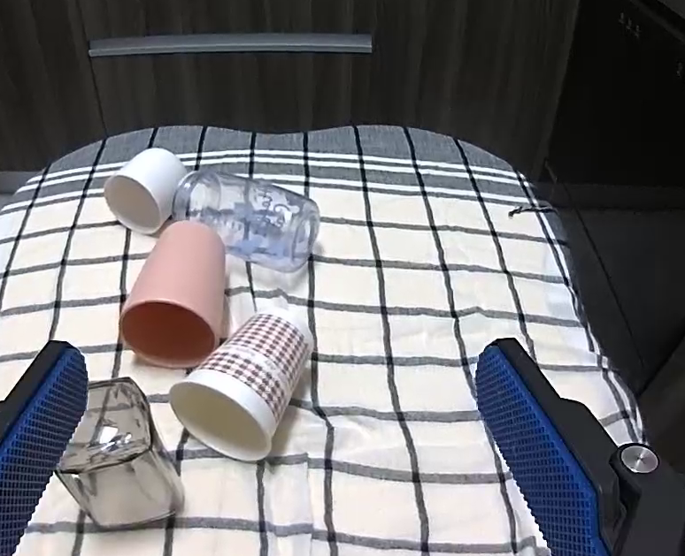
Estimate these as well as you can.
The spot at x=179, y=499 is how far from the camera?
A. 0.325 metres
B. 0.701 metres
A
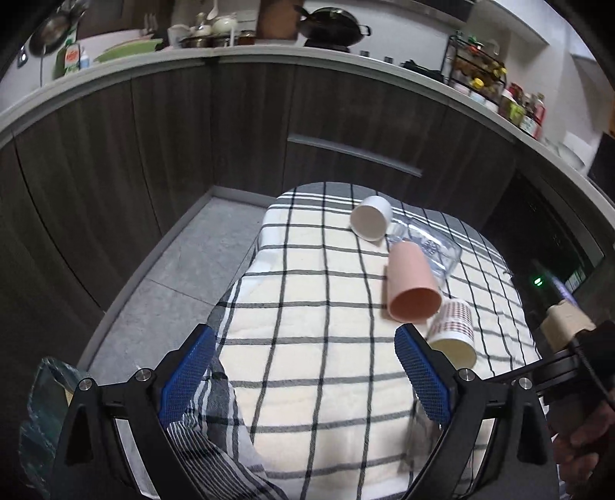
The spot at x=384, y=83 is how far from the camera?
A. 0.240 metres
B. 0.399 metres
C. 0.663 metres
C
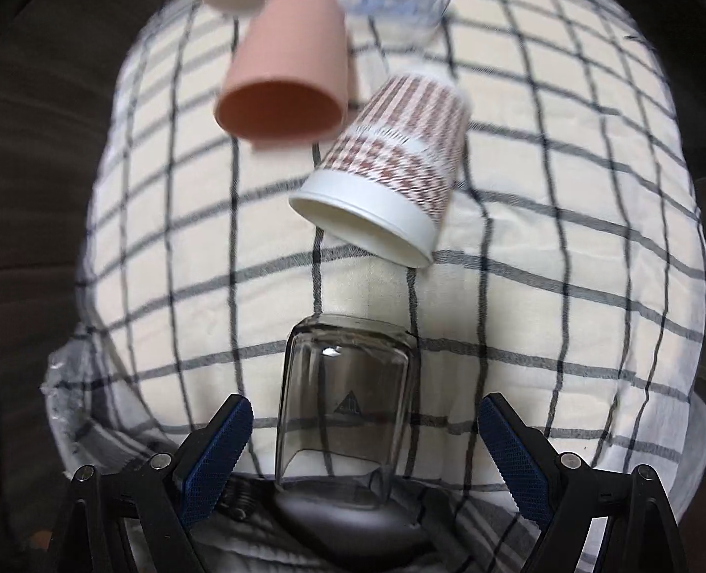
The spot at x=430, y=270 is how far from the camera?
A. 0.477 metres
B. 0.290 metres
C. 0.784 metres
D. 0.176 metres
D
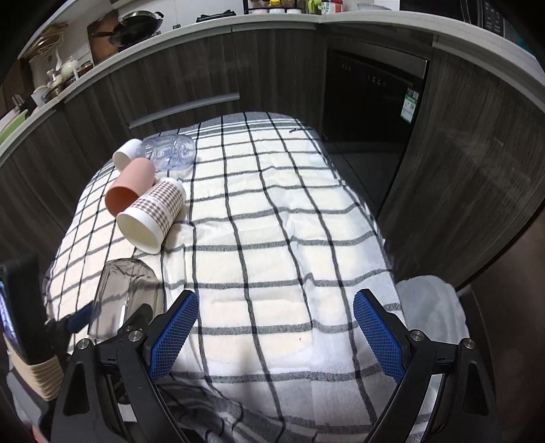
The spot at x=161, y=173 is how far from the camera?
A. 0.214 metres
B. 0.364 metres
B
